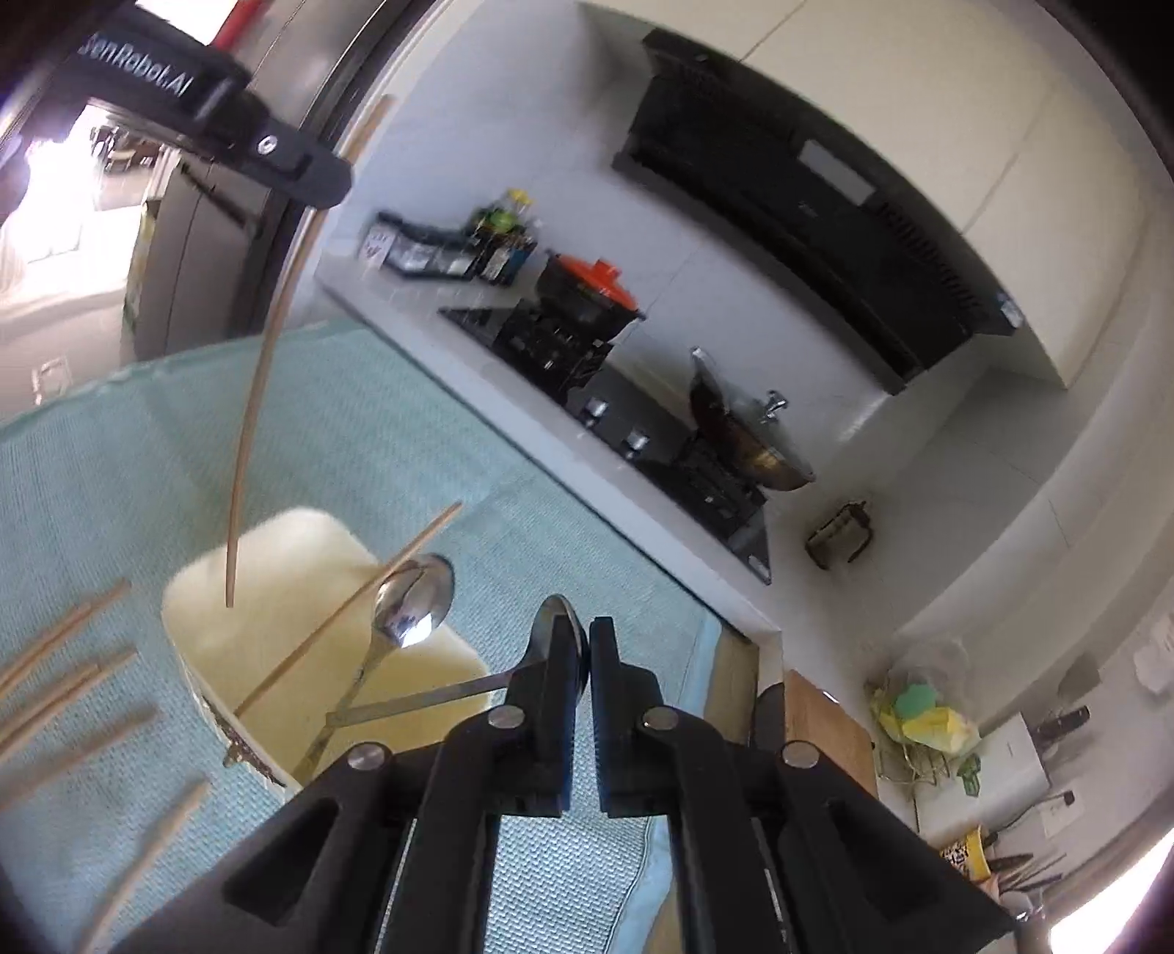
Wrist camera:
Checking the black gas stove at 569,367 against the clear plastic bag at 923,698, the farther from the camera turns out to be the black gas stove.
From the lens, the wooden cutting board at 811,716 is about 0.472m away.
